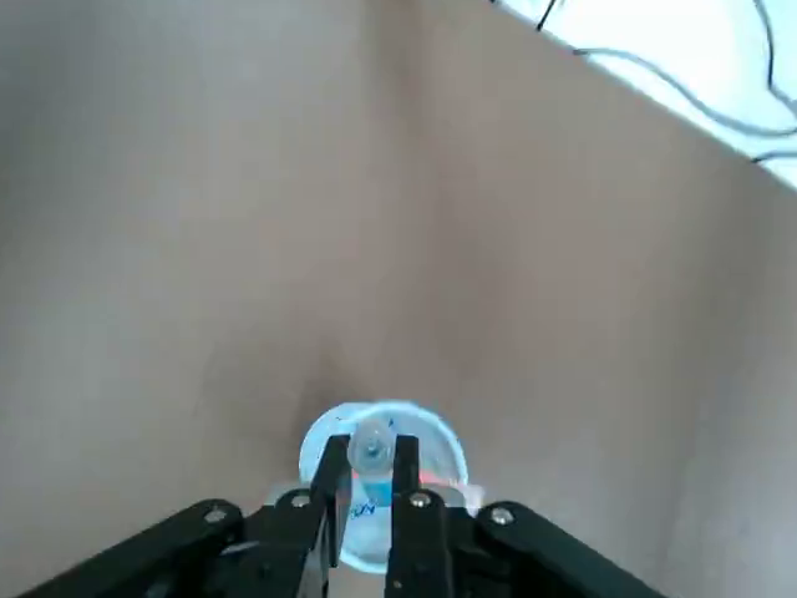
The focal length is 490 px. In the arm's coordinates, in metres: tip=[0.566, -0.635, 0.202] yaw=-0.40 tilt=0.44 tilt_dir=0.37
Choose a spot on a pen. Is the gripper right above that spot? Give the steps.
Pen: pixel (371, 449)
Where the gripper would land: (375, 462)
Offset right in the picture ≈ -0.002 m
Offset up in the picture ≈ 0.006 m
Picture right, in the arm's axes = (cos(yaw), sin(yaw)) = (cos(-0.40), sin(-0.40)) = (0.921, -0.389)
Picture up, in the arm's axes = (-sin(yaw), cos(yaw)) = (0.389, 0.921)
Move = offset right · picture right + offset up · picture up = -0.002 · (0.921, -0.389) + 0.006 · (0.389, 0.921) = (0.000, 0.006) m
Target = tip + move = (0.566, -0.635) + (0.000, 0.006) = (0.566, -0.629) m
Length of the move = √(0.000² + 0.006²) = 0.006 m
Lined up (within 0.02 m)? 0.006 < 0.02, so yes
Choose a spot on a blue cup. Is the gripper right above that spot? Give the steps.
Blue cup: pixel (443, 456)
Where the gripper would land: (375, 462)
Offset right in the picture ≈ 0.046 m
Offset up in the picture ≈ -0.006 m
Picture right, in the arm's axes = (cos(yaw), sin(yaw)) = (cos(-0.40), sin(-0.40)) = (0.921, -0.389)
Picture up, in the arm's axes = (-sin(yaw), cos(yaw)) = (0.389, 0.921)
Move = offset right · picture right + offset up · picture up = 0.046 · (0.921, -0.389) + (-0.006) · (0.389, 0.921) = (0.040, -0.023) m
Target = tip + move = (0.566, -0.635) + (0.040, -0.023) = (0.606, -0.658) m
Length of the move = √(0.040² + (-0.023)²) = 0.046 m
Lined up (within 0.02 m)? 0.046 ≥ 0.02, so no
